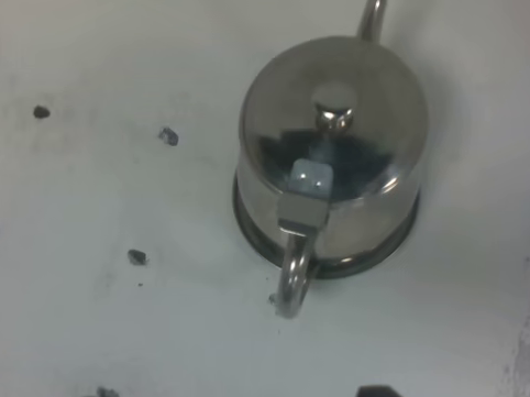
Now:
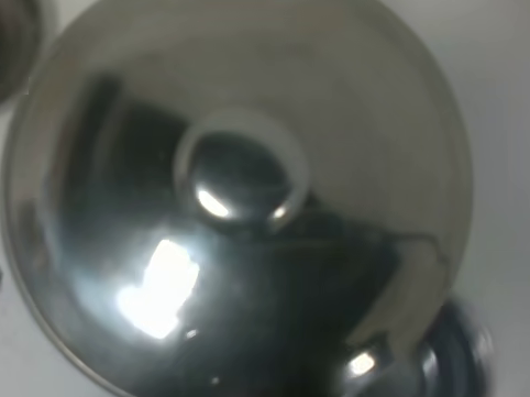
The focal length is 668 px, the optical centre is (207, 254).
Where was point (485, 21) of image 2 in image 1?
out of view
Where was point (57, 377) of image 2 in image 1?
[63, 277]
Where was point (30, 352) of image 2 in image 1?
[37, 266]
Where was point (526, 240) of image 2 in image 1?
[412, 38]
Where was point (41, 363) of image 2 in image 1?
[48, 271]
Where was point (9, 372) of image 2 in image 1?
[26, 286]
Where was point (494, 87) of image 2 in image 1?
out of view
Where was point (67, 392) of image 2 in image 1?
[74, 286]
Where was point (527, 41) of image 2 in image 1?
out of view
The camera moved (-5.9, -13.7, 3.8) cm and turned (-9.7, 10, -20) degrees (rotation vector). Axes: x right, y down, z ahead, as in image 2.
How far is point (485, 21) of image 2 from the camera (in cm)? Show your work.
Match in image 1: out of view, so can't triangulate
Depth ~ 33.2 cm
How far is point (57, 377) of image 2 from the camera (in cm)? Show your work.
Match in image 1: (63, 277)
Lens distortion: small
Corrected for the turn = (63, 277) rotated by (9.7, -10, 20) degrees = (-45, 88)
Disparity in y = 88 - 377 = -289 px
Pixels from centre = 88 - 254 = -166 px
Depth = (focal length * move down - pixels from centre * move ahead) / disparity = (668 * (-13.7) - (-166) * 3.8) / (-289) = (-9151.6 - (-630.8)) / (-289) = -8520.8 / (-289) = 29.5 cm
